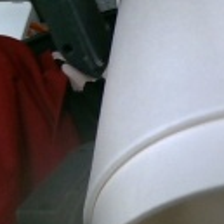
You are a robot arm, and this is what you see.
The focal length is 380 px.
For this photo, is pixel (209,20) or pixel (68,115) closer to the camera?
Pixel (209,20).
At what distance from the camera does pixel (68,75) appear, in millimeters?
351 millimetres.
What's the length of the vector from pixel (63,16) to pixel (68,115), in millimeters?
207 millimetres.
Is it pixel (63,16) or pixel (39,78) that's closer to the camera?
Pixel (63,16).
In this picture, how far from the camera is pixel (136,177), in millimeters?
55 millimetres.
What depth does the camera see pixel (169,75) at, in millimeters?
61 millimetres.
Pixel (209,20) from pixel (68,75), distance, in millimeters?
291 millimetres.
